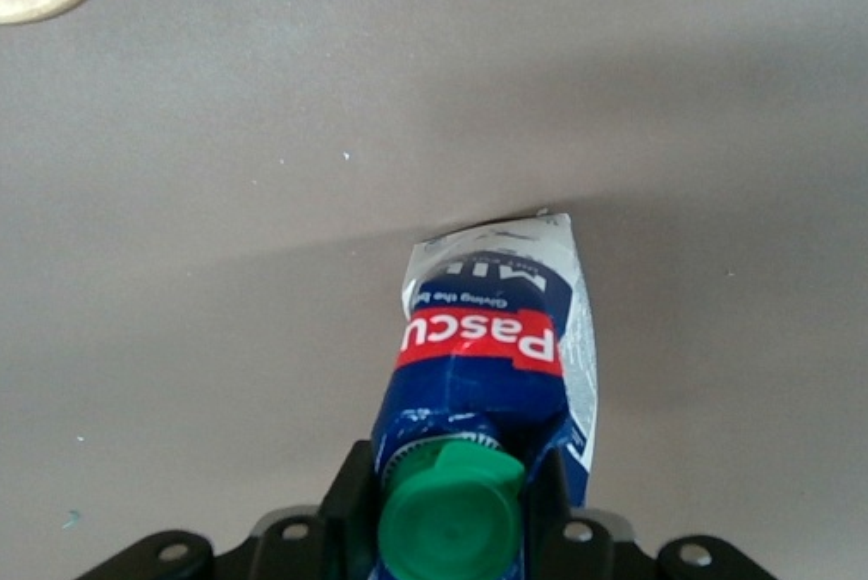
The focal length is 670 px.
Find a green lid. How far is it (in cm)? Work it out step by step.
Pixel: (449, 522)
Opposite edges: (383, 515), (520, 523)
Span in the image = √((520 - 383)² + (523 - 515)²) = 137 px
True span ≈ 2.8 cm
Distance = focal length · true span / span in the image = 670 · 2.8 / 137 = 13.7 cm
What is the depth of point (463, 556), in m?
0.134
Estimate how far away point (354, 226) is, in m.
0.319
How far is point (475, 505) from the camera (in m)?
0.135
